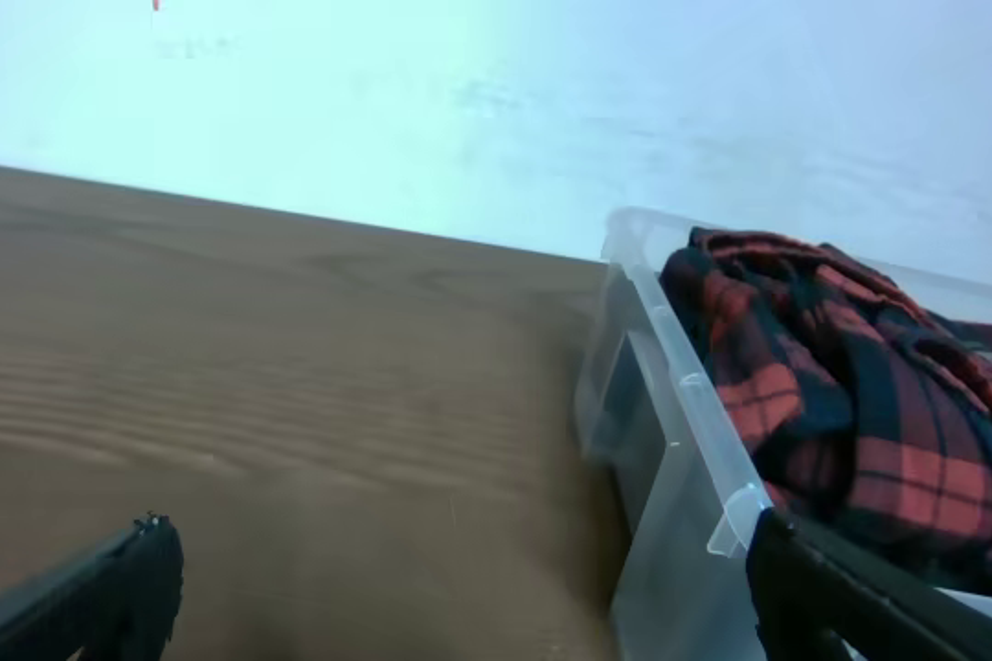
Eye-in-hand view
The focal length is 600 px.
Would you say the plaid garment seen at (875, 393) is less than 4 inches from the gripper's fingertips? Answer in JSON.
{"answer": false}

